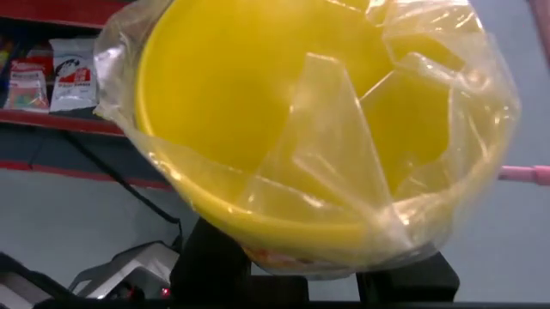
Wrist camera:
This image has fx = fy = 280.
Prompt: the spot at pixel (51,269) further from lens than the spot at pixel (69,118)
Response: Yes.

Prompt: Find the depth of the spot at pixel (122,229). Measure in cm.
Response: 117.6 centimetres.

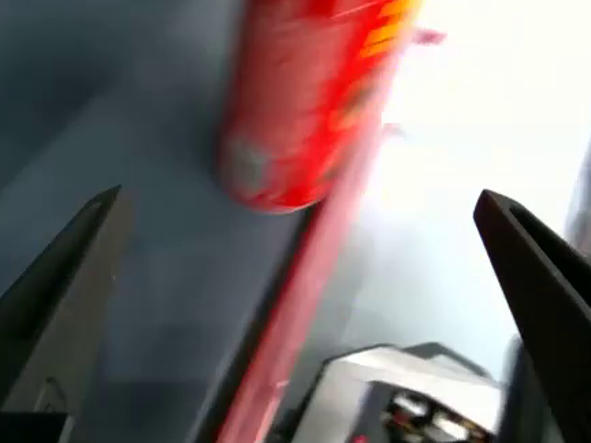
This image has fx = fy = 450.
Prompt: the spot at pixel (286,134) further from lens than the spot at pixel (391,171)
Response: No.

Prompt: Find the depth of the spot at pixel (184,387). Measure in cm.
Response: 19.0 centimetres.

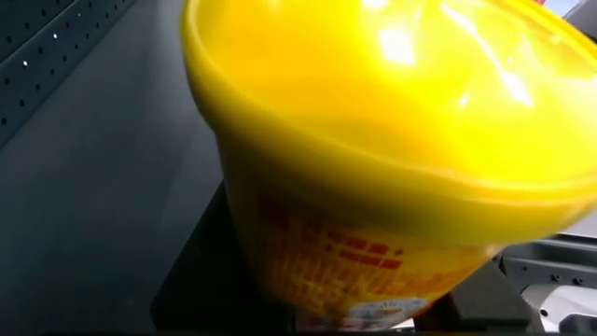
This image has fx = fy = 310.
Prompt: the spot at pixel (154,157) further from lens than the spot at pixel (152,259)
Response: Yes.

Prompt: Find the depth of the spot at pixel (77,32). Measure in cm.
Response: 35.1 centimetres.

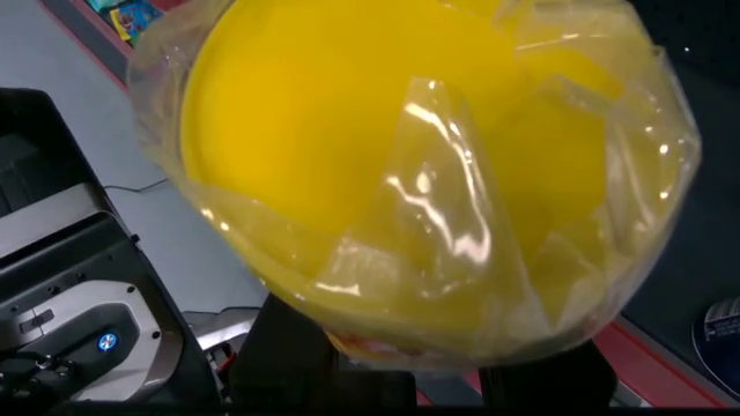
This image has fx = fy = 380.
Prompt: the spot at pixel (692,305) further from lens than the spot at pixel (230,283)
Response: No.

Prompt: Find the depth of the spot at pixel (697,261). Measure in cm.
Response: 28.2 centimetres.

